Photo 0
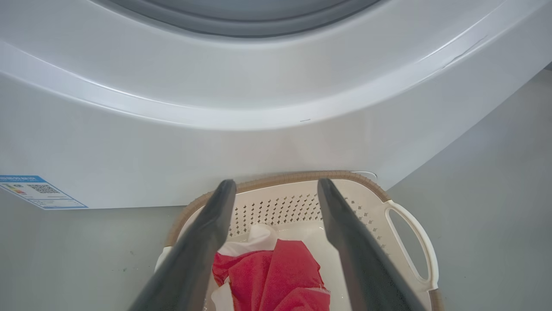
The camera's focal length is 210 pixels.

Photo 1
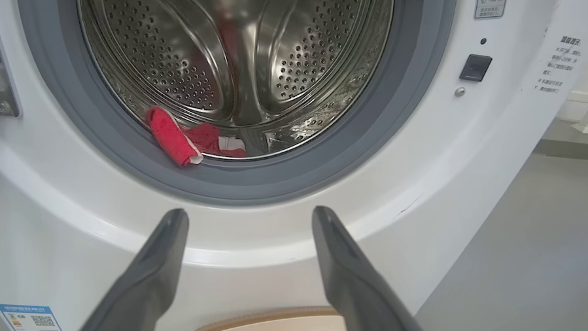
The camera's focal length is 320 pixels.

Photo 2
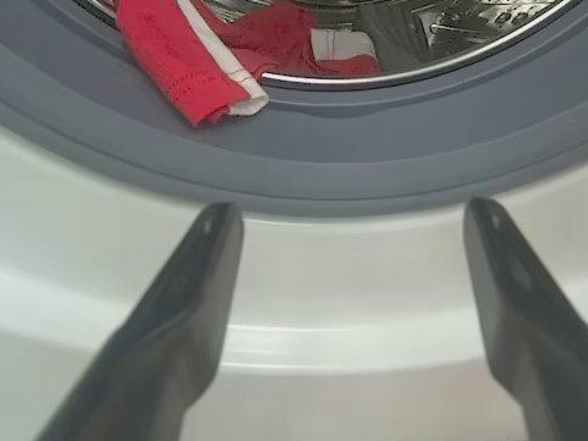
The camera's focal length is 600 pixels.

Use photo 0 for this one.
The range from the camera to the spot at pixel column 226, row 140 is 21.6 cm.
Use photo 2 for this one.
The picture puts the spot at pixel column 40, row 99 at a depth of 20.3 cm.
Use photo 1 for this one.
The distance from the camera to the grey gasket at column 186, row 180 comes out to 32.0 cm.
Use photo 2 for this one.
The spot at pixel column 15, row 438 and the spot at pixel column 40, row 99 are 19.1 cm apart.
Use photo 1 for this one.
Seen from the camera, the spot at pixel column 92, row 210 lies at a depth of 30.4 cm.
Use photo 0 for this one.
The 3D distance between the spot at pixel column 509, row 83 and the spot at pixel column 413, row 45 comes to 11.2 cm.
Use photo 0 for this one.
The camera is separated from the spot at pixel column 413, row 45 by 18.0 cm.
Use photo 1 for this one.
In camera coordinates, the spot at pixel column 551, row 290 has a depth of 88.7 cm.
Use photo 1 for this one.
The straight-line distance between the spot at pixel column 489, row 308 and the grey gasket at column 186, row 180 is 76.0 cm.
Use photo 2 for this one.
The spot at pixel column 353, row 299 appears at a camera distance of 27.6 cm.
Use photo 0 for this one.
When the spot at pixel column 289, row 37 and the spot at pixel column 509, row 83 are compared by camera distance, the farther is the spot at pixel column 509, row 83.
